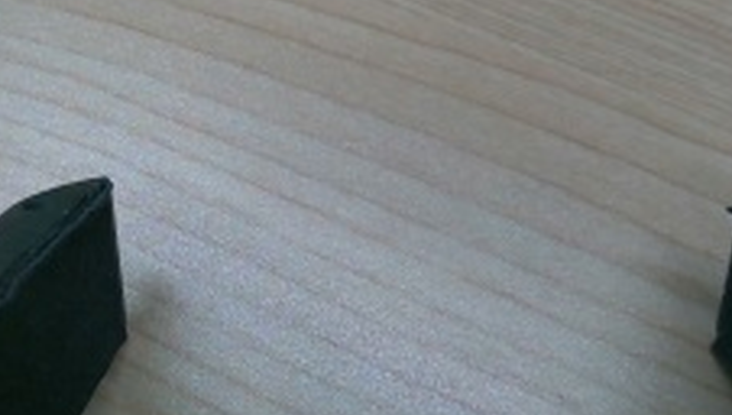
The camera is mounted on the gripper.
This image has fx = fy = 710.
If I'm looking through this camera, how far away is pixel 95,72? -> 11.9 centimeters.
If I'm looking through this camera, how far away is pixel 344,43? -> 12.3 centimeters.
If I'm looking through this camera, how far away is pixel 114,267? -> 8.6 centimeters.
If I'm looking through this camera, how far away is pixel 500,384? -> 9.9 centimeters.
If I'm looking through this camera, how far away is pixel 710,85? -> 12.0 centimeters.
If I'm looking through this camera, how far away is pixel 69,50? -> 12.1 centimeters.
